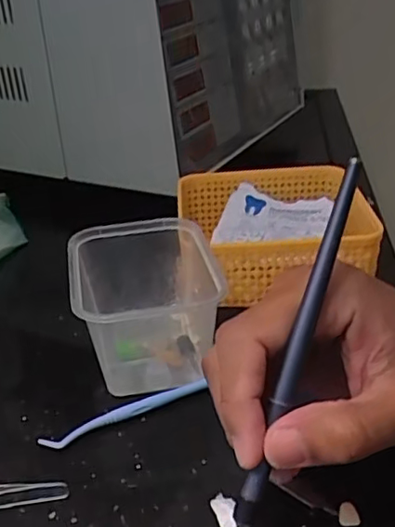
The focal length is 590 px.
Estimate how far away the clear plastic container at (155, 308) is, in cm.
34.9
